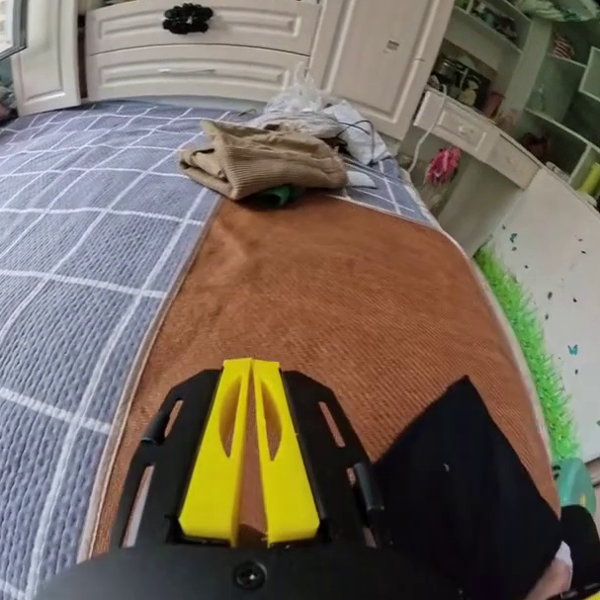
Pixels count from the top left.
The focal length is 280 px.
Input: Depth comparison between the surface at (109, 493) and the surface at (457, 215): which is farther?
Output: surface at (457, 215)
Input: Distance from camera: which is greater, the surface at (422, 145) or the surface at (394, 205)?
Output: surface at (422, 145)
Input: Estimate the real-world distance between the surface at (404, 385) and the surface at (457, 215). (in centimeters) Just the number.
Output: 393.2
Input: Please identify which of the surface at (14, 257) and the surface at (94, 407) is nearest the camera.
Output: surface at (94, 407)
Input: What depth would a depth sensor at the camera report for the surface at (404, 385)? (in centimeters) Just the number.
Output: 69.6
